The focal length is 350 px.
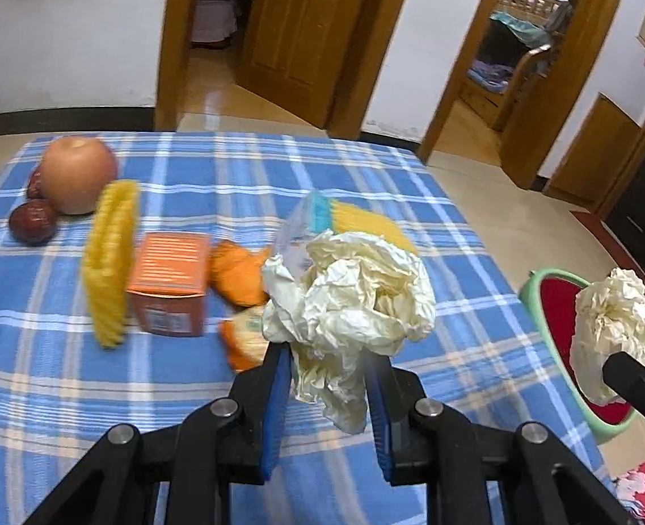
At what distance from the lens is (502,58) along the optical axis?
128.09 inches

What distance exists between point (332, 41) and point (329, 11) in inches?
6.88

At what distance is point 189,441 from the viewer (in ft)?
0.217

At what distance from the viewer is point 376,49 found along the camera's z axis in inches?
52.02

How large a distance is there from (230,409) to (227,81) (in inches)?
97.81

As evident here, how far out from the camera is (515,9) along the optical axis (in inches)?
109.80

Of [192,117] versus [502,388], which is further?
[192,117]

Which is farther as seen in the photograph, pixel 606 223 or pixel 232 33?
pixel 232 33

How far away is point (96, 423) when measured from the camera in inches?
5.96

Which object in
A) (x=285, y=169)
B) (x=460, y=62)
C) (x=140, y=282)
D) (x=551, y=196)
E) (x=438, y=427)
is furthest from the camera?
(x=551, y=196)

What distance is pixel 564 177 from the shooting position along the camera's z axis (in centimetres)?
205.7

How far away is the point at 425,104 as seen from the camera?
1567 millimetres

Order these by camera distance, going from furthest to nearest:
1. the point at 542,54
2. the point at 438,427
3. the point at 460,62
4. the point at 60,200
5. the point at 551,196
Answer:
1. the point at 542,54
2. the point at 551,196
3. the point at 460,62
4. the point at 60,200
5. the point at 438,427

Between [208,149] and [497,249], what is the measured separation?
1.418 m

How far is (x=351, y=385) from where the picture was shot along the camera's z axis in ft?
0.353

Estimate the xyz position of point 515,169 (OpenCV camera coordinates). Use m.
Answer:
(1.359, -0.649, 2.132)

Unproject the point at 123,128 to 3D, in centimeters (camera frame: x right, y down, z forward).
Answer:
(-95.0, -62.7, 137.3)

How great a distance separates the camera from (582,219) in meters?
2.099

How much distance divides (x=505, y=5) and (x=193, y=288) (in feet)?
15.540

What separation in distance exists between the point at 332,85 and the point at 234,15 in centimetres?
181.6

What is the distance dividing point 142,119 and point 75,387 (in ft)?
5.164

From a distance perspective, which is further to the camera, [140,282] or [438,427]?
[140,282]

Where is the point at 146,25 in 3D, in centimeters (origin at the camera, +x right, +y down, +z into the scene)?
(-73.5, -96.6, 105.7)
